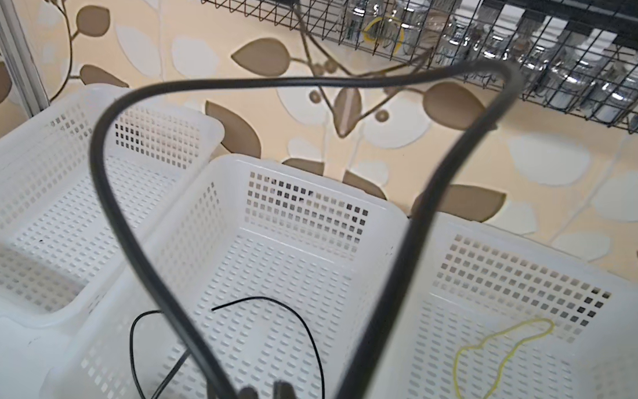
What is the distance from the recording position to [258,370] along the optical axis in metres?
0.436

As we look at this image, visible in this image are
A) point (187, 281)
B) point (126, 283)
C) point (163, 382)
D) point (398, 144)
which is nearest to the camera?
point (126, 283)

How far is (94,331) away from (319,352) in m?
0.244

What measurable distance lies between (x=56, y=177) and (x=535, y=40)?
60.9cm

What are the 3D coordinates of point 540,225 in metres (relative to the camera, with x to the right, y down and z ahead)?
(0.268, 0.029, 0.531)

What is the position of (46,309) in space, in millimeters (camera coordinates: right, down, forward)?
(-328, 125, 429)

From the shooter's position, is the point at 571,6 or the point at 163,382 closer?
the point at 571,6

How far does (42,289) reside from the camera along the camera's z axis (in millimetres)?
445

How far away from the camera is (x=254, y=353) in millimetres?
444

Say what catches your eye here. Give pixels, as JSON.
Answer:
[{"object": "black cable", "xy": [295, 83]}]

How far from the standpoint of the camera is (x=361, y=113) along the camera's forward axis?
508 millimetres

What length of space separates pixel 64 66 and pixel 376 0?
605mm

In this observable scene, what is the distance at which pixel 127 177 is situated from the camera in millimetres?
592

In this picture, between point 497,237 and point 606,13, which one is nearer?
point 606,13

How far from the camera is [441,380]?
46.2 cm

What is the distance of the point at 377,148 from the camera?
531 mm

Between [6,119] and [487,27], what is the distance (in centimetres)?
80.2

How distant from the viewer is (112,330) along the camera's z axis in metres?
0.351
